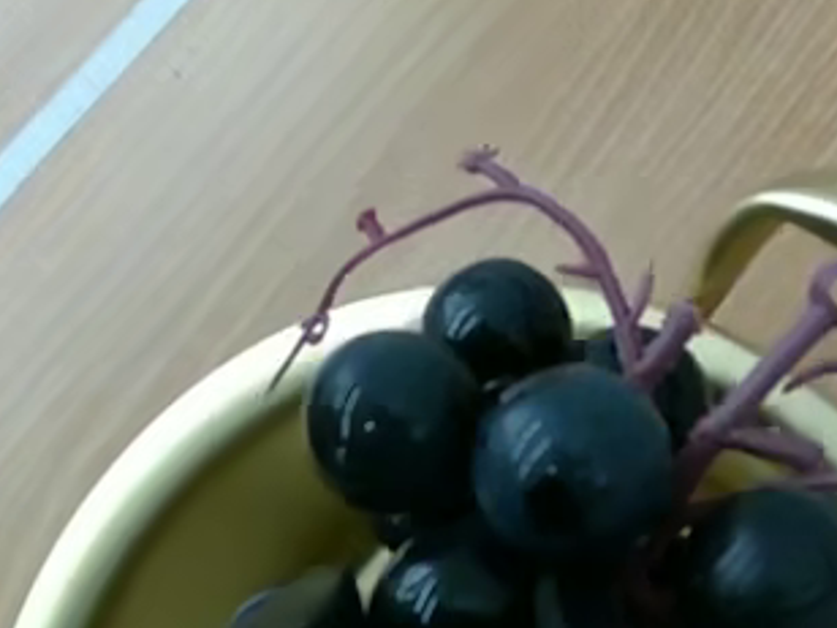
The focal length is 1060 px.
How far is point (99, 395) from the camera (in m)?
0.262
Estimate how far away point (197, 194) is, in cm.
26.9
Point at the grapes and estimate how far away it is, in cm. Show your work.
Pixel: (563, 466)
Endpoints: (572, 365), (572, 564)
Span in the image = 564 - 365 = 199 px
Real span ≈ 2.1 cm
Distance from the camera = focal length × real span / span in the image = 1060 × 2.1 / 199 = 11.2 cm
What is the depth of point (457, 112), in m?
0.258
